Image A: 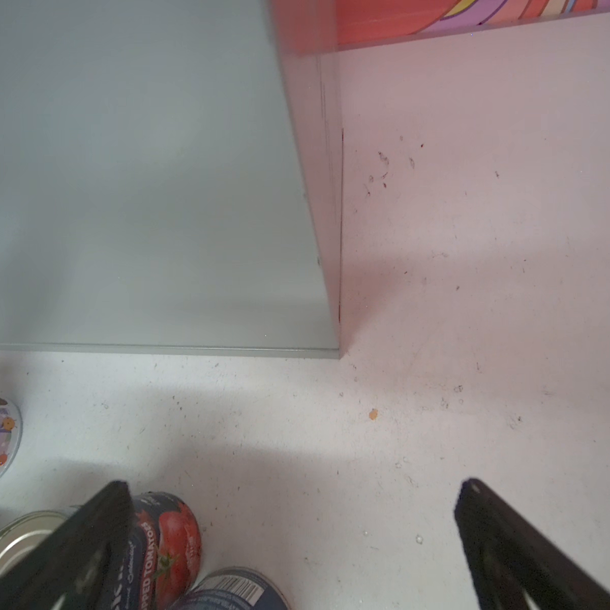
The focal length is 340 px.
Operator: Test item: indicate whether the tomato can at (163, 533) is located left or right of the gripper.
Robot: left
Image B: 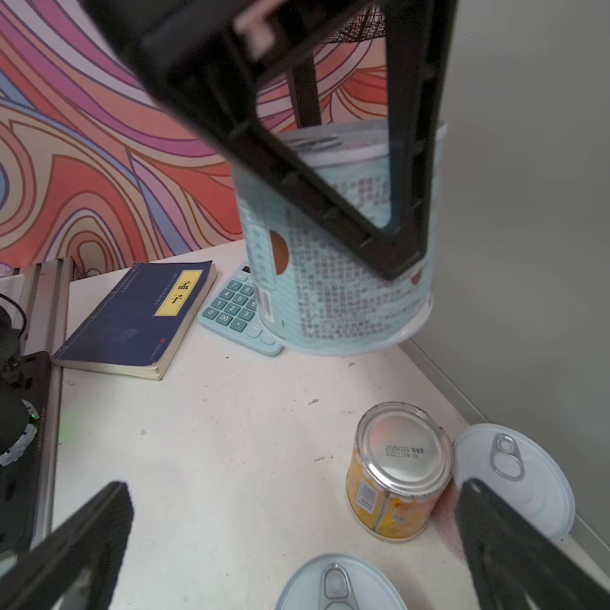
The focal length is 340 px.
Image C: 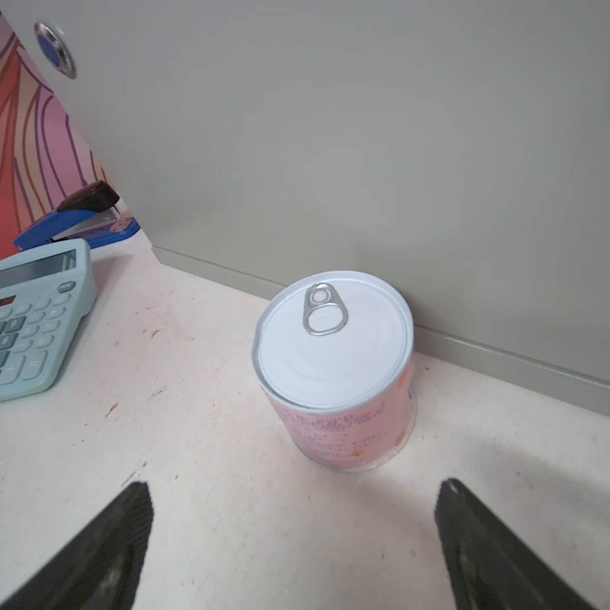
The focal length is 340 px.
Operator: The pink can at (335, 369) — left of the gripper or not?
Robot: no
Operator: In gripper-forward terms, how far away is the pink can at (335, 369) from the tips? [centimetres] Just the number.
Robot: 6
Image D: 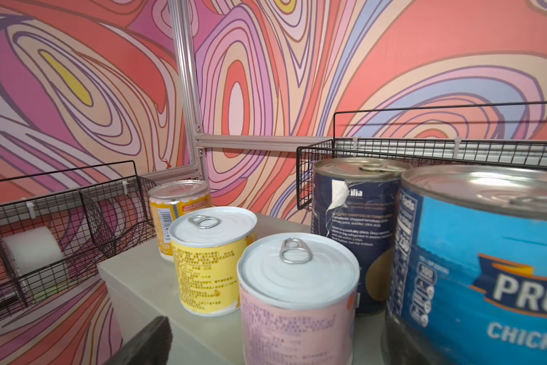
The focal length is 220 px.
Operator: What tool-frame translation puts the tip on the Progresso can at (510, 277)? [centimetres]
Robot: right: 8; up: 3; back: 0
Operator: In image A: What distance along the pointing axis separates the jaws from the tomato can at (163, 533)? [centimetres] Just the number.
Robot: 7
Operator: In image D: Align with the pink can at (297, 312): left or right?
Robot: right
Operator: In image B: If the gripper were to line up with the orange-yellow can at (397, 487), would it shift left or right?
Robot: right
